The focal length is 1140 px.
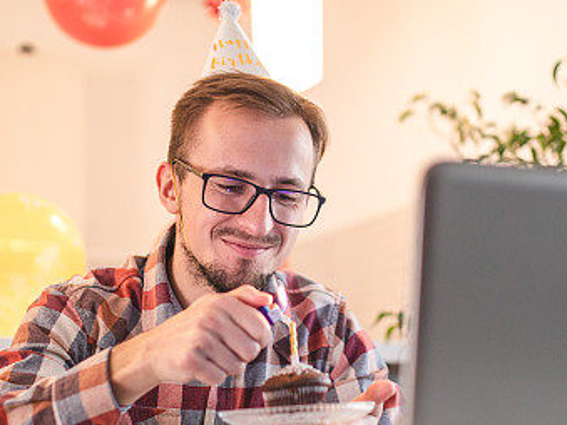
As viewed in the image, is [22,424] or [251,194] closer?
[22,424]

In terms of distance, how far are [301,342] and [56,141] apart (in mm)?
3710

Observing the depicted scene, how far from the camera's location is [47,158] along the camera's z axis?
5089 millimetres

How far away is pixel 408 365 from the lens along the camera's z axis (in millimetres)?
673

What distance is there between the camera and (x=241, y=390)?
4.82 ft

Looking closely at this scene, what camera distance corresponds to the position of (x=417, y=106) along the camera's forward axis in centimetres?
419

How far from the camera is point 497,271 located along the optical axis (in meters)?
0.68

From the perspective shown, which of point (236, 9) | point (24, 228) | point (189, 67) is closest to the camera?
point (236, 9)

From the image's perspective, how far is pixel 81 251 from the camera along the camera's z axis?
254 cm

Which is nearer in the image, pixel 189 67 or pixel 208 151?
pixel 208 151

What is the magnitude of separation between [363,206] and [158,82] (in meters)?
1.53

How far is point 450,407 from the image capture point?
67 centimetres

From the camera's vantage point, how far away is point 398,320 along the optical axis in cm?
376

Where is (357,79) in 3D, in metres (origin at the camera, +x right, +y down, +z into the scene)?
(0.30, -0.54, 4.64)

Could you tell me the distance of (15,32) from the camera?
529 centimetres

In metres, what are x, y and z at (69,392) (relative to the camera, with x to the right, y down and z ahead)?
(-0.22, 0.19, 1.17)

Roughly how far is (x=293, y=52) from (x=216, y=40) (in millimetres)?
1003

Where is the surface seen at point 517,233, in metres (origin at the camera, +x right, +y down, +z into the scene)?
(0.14, 0.01, 0.69)

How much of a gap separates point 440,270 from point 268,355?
87 centimetres

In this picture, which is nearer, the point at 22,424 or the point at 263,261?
the point at 22,424

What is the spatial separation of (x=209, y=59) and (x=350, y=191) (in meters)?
2.69

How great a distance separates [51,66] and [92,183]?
60 cm

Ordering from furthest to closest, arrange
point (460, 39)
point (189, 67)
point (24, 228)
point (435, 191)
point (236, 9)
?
point (189, 67) > point (460, 39) > point (24, 228) > point (236, 9) > point (435, 191)
